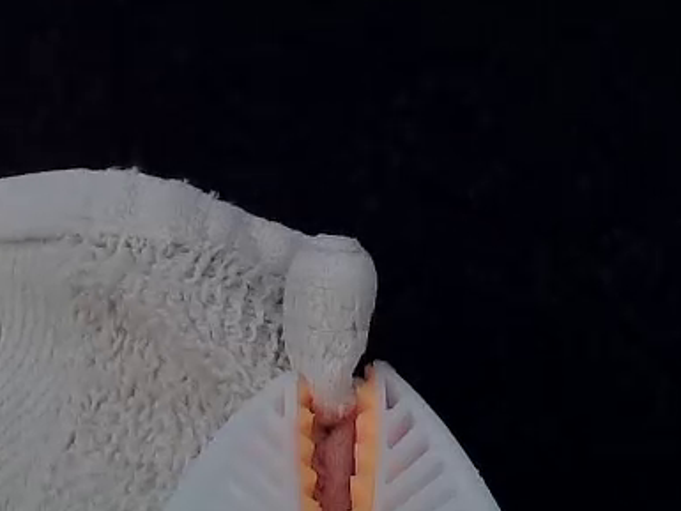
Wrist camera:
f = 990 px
Operator: If I'm looking through this camera, how far away is the point at x=27, y=129 (cm)?
Robot: 25.5
Operator: How far into the scene is the point at x=253, y=204, counting from the camera (cm)?
Robot: 22.6
Operator: For this image, is the camera closer to the point at x=50, y=30 or not, when compared with the point at x=236, y=177? Yes or no?
Robot: no
Operator: What's the camera's distance to the point at x=48, y=154 (cm)?
Robot: 24.9
Operator: How far is the point at x=413, y=158 from where the picture was taken (cm)?
Robot: 22.0
Operator: Where along the depth axis is the point at x=121, y=161, counting from the camera (cm)?
Robot: 24.1
Operator: In three-dimensional space, how far apart are the point at x=50, y=30 and the point at x=121, y=161 (cm)?
Robot: 5.7
Operator: What's the distance between the point at x=27, y=129 and the point at x=253, y=204 (cm)?
Robot: 7.5
